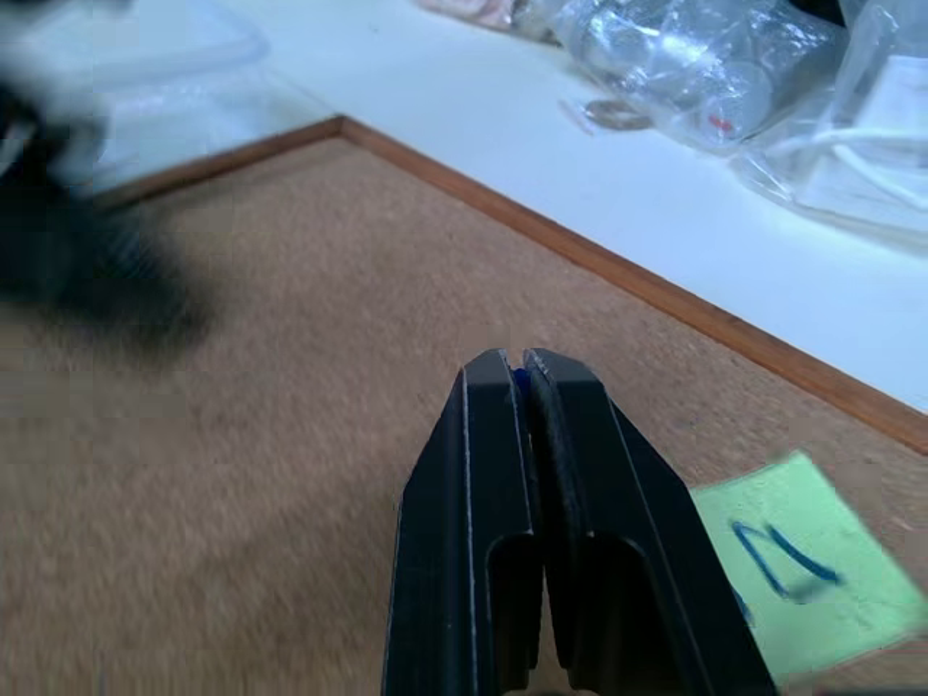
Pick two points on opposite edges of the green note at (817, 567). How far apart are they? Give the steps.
Real size ~ 5.5 cm
Opposite edges: (772, 465), (856, 655)
Apparent size = sqrt((856 - 772)**2 + (655 - 465)**2) = 208 px
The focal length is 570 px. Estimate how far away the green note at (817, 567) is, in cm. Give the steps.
Depth = focal length * real size / apparent size = 570 * 5.5 / 208 = 15.1 cm
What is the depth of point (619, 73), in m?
0.435
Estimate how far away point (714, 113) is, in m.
0.395
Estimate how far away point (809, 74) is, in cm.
36.7
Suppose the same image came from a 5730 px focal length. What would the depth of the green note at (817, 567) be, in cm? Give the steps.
Depth = focal length * real size / apparent size = 5730 * 5.5 / 208 = 151.5 cm
